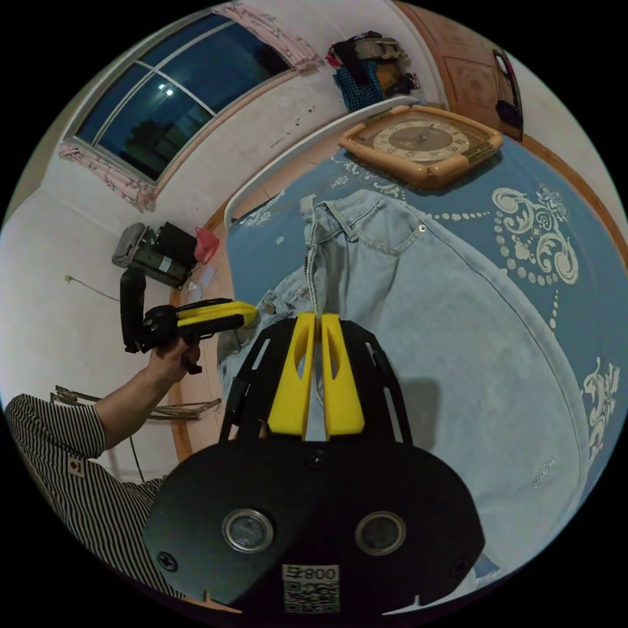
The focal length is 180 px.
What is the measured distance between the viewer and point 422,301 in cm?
26.1

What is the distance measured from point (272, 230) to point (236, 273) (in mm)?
186

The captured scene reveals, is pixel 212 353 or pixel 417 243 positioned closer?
pixel 417 243

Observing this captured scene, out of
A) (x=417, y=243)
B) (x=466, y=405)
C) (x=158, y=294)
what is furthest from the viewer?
(x=158, y=294)

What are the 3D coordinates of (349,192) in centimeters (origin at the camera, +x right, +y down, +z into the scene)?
(9.7, -35.1, 43.3)

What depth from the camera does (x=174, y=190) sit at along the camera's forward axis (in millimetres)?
1806

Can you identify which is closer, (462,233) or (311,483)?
(311,483)

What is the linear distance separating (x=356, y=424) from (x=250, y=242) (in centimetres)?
64.2

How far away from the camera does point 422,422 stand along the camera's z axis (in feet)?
0.732

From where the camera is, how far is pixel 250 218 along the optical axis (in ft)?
2.031

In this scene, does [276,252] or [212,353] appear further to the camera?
[212,353]

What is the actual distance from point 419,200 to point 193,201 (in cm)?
318.1

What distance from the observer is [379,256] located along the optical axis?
0.303m

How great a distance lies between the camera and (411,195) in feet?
1.117

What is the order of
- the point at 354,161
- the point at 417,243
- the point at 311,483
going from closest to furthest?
the point at 311,483, the point at 417,243, the point at 354,161

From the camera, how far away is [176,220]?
7.239 ft

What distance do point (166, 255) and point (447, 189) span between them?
3.337 m

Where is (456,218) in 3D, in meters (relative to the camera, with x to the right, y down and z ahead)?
(0.296, -0.210, 0.277)

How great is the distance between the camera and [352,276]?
318 mm

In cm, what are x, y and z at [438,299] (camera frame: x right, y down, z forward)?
(19.6, -3.2, 24.9)

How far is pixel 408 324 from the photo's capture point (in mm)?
269

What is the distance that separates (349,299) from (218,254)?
2.403 m

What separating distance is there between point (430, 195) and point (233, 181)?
3021 mm
